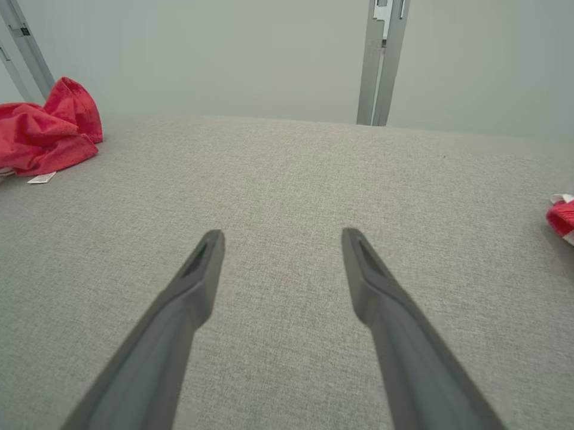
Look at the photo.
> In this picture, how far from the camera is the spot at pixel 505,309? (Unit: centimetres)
around 21.1cm
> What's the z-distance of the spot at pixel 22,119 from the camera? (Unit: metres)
around 0.343m
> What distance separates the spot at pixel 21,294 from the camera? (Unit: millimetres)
around 239mm
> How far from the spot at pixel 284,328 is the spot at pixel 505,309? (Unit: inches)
around 6.1in
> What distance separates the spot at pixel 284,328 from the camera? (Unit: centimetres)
around 20.7cm
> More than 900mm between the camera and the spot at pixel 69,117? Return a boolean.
false
